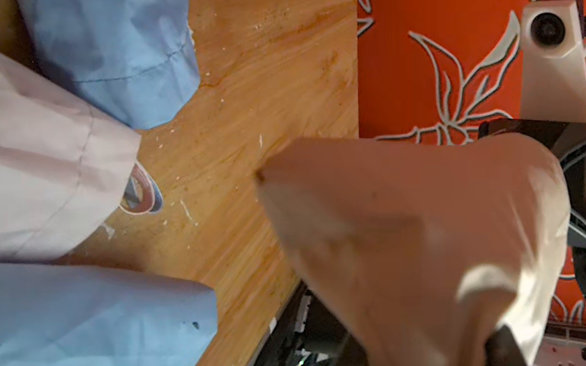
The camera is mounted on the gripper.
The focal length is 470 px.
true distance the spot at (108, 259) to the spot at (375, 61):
0.552 m
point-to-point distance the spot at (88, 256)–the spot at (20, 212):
0.095 m
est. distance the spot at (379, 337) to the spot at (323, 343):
0.519 m
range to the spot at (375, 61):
0.759 m
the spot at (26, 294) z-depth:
0.206 m
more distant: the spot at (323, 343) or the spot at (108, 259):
The spot at (323, 343)
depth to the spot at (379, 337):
0.087 m
